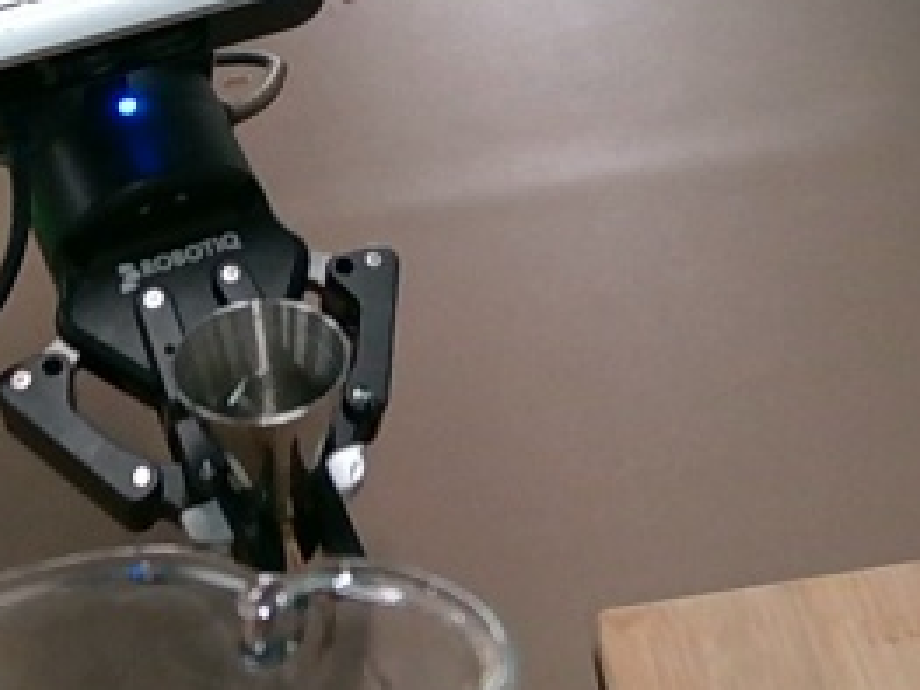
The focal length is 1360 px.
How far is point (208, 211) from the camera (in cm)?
36.3
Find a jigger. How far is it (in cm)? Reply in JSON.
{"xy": [260, 369], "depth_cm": 32.5}
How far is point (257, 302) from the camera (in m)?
0.333
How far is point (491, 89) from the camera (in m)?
0.793
